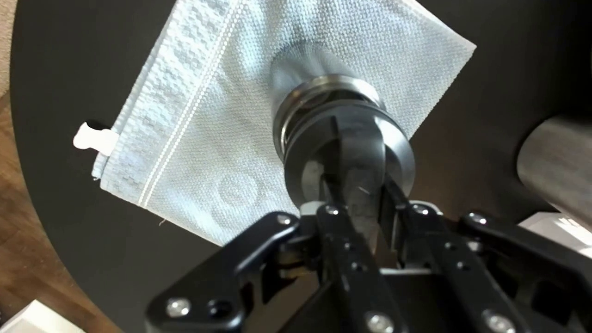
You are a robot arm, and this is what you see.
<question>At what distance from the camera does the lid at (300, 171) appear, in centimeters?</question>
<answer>~18.8 centimeters</answer>
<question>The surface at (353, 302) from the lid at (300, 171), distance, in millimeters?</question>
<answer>~118 millimeters</answer>
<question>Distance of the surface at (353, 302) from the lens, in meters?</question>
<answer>~0.074 meters</answer>
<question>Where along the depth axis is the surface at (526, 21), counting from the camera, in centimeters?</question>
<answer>~40.5 centimeters</answer>
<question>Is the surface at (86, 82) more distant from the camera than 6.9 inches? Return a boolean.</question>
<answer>true</answer>
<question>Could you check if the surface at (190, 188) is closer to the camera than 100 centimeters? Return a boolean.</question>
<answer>true</answer>
